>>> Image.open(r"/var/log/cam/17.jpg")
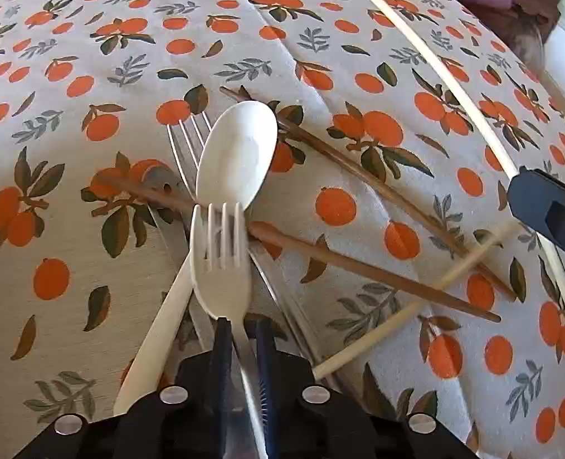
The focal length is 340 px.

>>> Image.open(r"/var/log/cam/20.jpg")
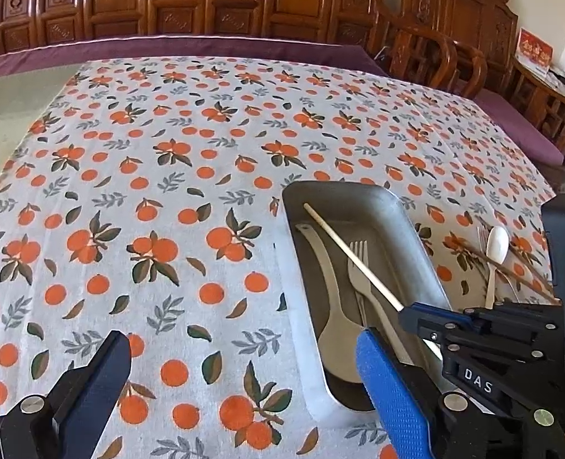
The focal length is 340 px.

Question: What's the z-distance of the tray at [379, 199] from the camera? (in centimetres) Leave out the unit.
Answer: 33.9

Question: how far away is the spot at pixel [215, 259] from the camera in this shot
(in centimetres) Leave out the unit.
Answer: 30.5

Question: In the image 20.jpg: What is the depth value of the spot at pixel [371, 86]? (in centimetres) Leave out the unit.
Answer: 68.5

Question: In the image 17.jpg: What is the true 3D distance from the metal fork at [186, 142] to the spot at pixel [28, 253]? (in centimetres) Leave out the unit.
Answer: 10.1

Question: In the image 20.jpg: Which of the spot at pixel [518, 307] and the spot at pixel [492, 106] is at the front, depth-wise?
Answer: spot at pixel [518, 307]

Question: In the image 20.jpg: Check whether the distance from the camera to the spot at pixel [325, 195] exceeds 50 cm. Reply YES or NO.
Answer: NO.

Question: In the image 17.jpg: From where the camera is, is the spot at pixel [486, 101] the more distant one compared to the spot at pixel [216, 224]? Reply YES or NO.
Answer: YES.

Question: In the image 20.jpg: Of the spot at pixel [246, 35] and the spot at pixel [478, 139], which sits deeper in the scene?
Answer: spot at pixel [246, 35]

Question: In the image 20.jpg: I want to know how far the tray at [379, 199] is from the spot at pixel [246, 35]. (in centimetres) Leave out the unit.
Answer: 113.1

